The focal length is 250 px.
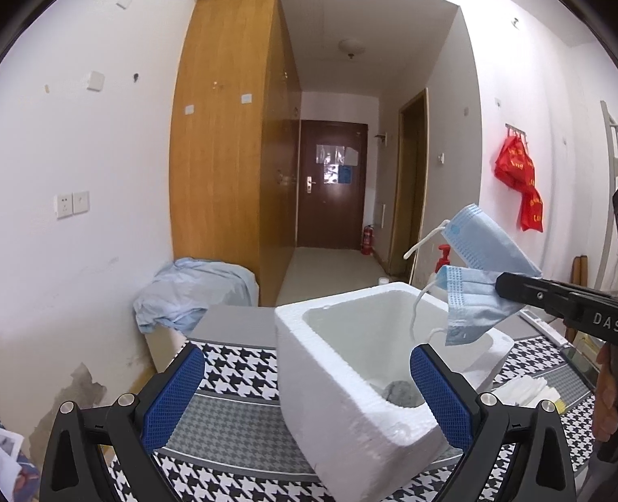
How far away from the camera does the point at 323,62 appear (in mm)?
2373

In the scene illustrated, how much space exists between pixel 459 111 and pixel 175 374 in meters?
1.928

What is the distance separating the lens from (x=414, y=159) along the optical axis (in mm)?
2513

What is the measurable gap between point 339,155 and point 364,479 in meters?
3.943

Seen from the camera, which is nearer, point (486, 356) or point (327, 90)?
point (486, 356)

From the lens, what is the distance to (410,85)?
208.3 centimetres

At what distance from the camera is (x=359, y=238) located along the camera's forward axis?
13.095ft

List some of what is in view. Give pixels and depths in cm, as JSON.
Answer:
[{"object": "open white foam box", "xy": [345, 397], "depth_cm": 13.1}]

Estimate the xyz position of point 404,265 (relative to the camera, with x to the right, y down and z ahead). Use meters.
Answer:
(1.136, 0.160, 2.827)

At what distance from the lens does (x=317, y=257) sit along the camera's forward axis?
3.566 meters

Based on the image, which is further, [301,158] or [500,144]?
[301,158]

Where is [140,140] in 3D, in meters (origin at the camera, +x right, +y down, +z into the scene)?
(-0.860, -0.592, 0.978)

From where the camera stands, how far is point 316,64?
2414 millimetres

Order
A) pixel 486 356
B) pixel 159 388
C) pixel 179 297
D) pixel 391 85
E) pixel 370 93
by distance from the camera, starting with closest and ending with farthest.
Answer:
1. pixel 159 388
2. pixel 486 356
3. pixel 179 297
4. pixel 391 85
5. pixel 370 93

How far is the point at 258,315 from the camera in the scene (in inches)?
20.77

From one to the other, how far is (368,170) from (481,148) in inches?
105.13

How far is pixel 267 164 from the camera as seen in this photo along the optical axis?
1513 millimetres

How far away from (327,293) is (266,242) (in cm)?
99.6
